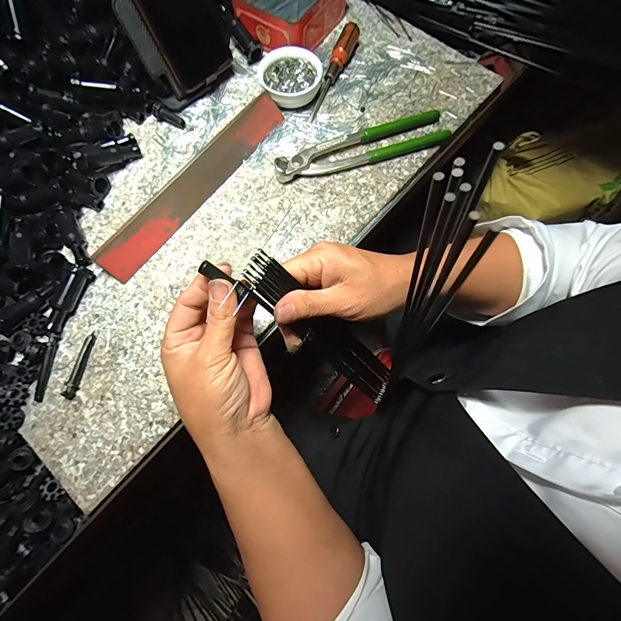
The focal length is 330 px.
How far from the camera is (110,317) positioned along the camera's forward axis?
32.6 centimetres

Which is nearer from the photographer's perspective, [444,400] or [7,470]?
[444,400]

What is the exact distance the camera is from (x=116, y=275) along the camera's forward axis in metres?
0.331

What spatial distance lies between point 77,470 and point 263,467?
177mm

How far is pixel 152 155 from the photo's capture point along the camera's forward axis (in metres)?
0.385

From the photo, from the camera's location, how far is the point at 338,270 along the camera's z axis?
0.246 meters

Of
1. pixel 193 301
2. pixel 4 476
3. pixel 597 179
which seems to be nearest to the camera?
pixel 193 301

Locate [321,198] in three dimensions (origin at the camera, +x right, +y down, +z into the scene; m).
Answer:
(0.012, -0.123, 0.365)

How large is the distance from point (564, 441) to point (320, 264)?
0.596 feet

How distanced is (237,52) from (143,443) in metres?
0.475

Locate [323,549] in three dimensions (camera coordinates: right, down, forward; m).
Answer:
(0.010, 0.171, 0.238)

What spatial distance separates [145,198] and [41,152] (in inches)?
3.90

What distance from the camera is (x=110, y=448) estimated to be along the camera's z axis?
29.0 cm

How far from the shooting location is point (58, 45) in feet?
1.190

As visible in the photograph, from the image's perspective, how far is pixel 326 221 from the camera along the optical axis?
355mm

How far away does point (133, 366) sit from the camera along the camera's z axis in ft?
1.022

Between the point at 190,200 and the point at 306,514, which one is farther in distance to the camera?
the point at 190,200

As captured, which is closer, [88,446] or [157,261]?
[88,446]

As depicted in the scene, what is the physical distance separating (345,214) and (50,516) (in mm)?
387

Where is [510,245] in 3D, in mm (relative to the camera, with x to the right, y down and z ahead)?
(180, -58, 300)

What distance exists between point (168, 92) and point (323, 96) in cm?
18.4

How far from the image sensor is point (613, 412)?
173 mm

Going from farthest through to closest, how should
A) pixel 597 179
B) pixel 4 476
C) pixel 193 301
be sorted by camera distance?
pixel 597 179, pixel 4 476, pixel 193 301
